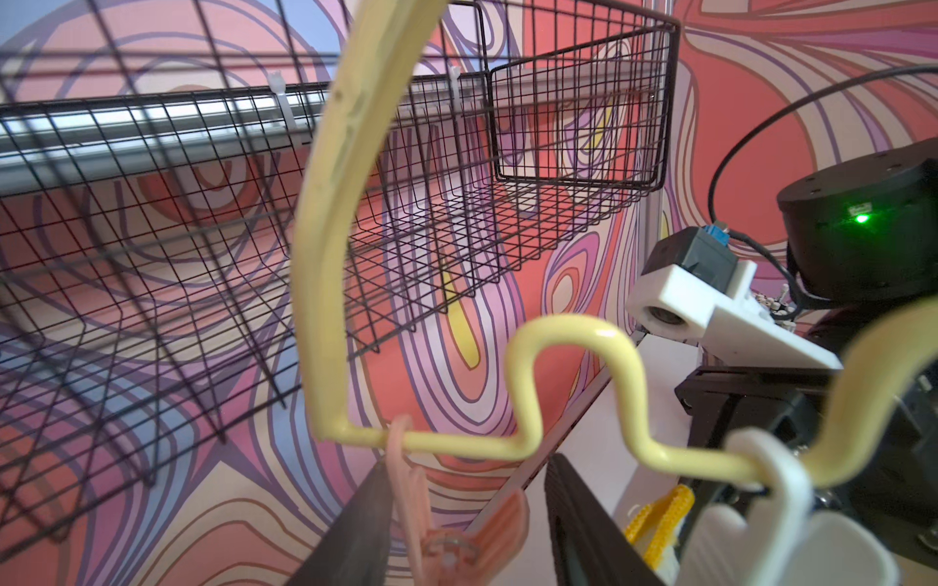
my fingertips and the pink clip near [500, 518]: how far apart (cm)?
1.8 centimeters away.
